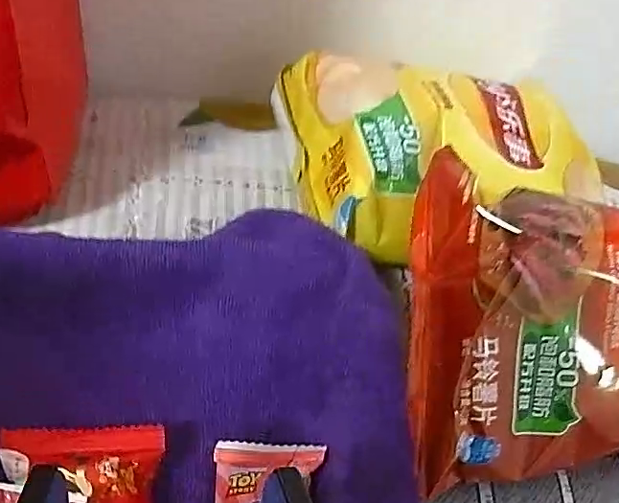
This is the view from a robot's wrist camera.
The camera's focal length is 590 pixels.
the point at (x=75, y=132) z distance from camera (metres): 0.265
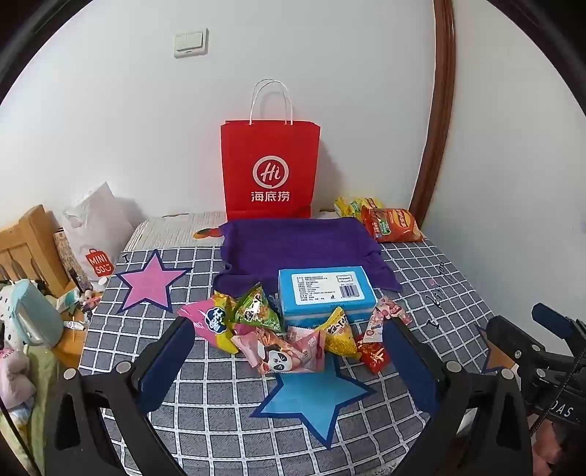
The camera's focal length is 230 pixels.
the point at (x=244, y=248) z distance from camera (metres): 0.513
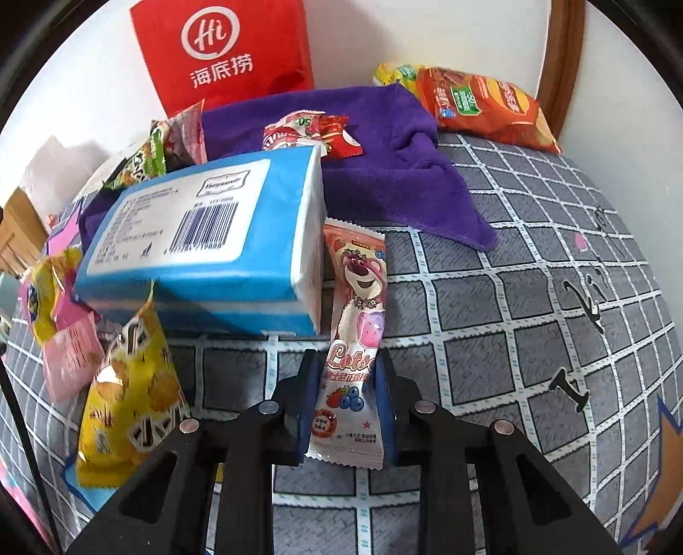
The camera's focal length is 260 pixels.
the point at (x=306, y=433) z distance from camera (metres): 0.072
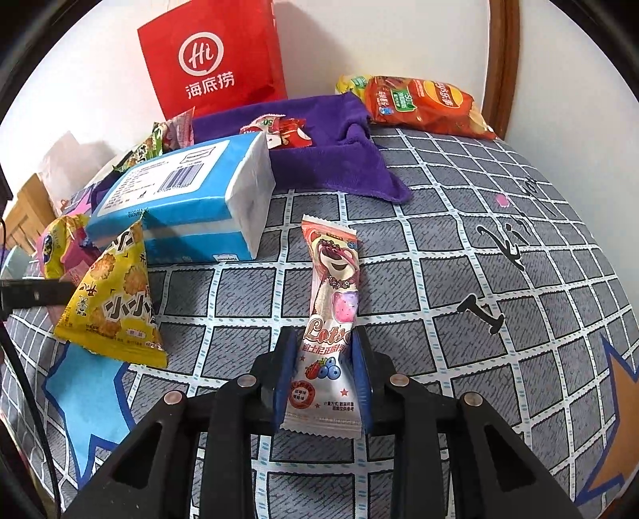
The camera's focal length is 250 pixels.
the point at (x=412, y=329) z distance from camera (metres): 0.122
